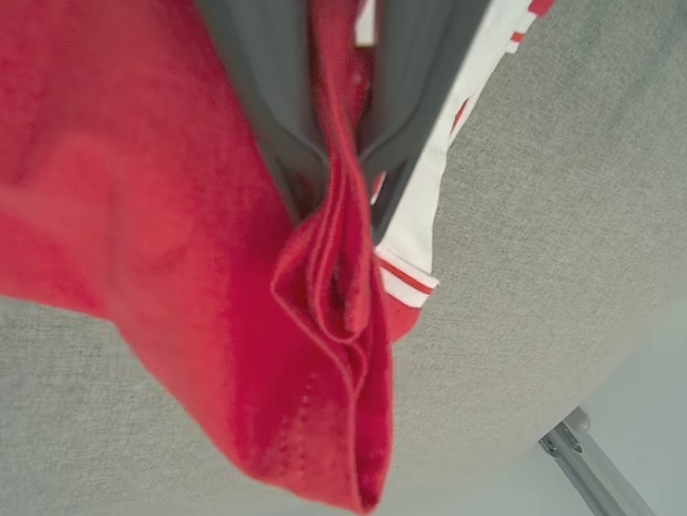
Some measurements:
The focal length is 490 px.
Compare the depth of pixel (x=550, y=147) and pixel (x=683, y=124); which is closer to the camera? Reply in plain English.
Weighing pixel (x=550, y=147) against pixel (x=683, y=124) for camera distance, the nearer is pixel (x=550, y=147).
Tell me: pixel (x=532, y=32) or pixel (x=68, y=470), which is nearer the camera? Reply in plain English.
Of pixel (x=532, y=32) and pixel (x=68, y=470), the camera is closer to pixel (x=532, y=32).
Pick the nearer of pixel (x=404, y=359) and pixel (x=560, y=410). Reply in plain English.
Of pixel (x=404, y=359) and pixel (x=560, y=410), the lower depth value goes to pixel (x=404, y=359).
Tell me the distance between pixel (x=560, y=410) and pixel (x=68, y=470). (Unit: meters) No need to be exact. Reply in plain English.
Measured point to point, pixel (x=560, y=410) and pixel (x=68, y=470) are 0.46 meters apart.
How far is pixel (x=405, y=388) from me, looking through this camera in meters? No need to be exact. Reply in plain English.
Pixel (x=405, y=388) is at a depth of 0.33 meters.
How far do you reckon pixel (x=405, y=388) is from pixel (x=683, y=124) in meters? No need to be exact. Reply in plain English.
The distance of pixel (x=405, y=388) from pixel (x=683, y=124) is about 0.24 meters.
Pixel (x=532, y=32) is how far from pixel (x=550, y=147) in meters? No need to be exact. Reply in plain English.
Going straight from pixel (x=550, y=147) to pixel (x=532, y=32) covers 0.06 meters.
